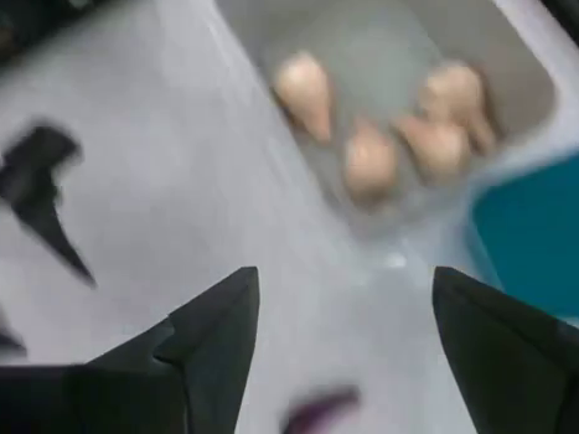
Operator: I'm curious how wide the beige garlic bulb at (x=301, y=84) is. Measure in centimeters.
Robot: Probably around 3 cm.
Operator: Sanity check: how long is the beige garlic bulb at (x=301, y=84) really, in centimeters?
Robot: close to 5 cm
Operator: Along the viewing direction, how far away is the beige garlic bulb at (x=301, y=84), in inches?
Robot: About 11 in.
